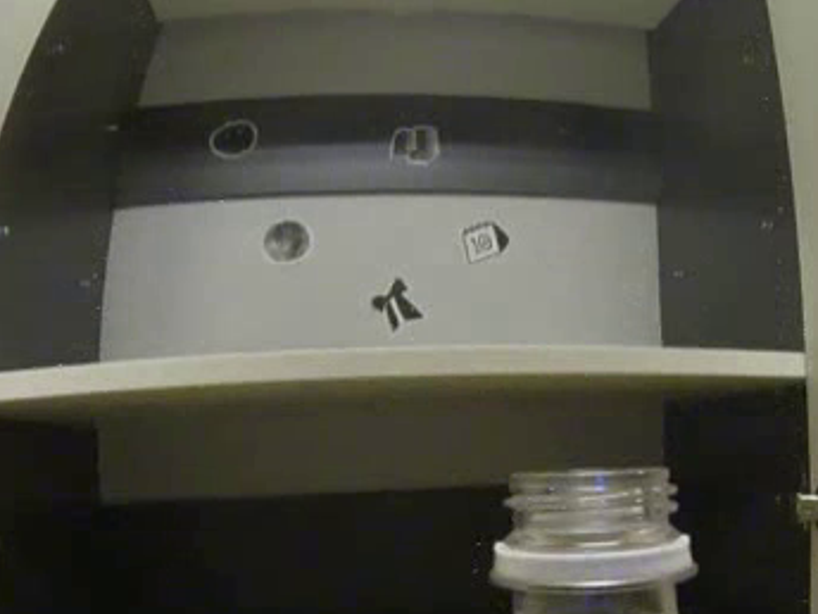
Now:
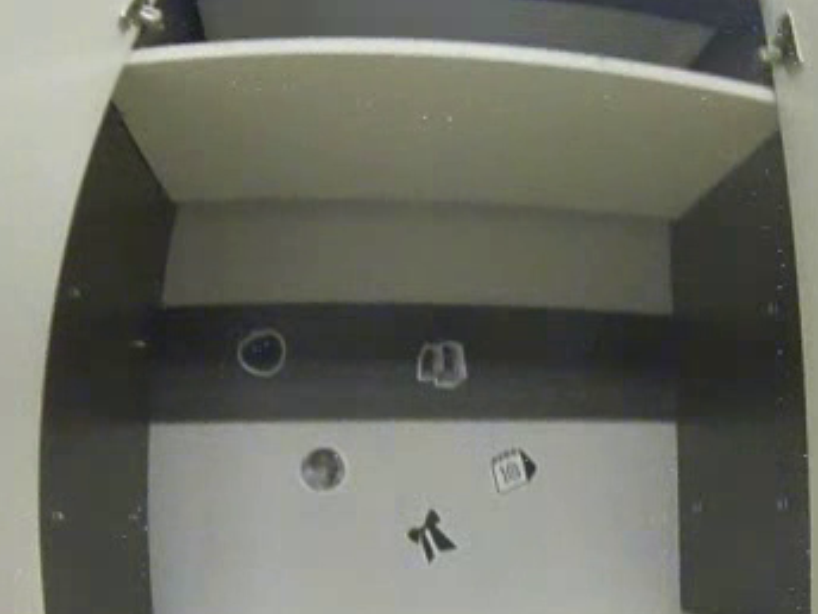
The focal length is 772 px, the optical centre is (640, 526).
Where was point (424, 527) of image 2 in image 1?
[389, 295]
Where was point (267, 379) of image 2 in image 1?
[236, 162]
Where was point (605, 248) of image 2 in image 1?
[584, 53]
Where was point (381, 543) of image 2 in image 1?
[343, 311]
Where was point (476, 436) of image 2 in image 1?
[448, 210]
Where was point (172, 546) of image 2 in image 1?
[129, 330]
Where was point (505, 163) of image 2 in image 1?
out of view
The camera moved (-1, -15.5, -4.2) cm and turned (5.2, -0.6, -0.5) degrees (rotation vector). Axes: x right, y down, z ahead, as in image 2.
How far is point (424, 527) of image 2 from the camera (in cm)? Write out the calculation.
Match in image 1: (389, 295)
Lens distortion: too large to triangulate
Depth ≈ 63.8 cm
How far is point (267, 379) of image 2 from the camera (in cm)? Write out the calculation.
Match in image 1: (236, 162)
Lens distortion: too large to triangulate
Depth ≈ 58.4 cm
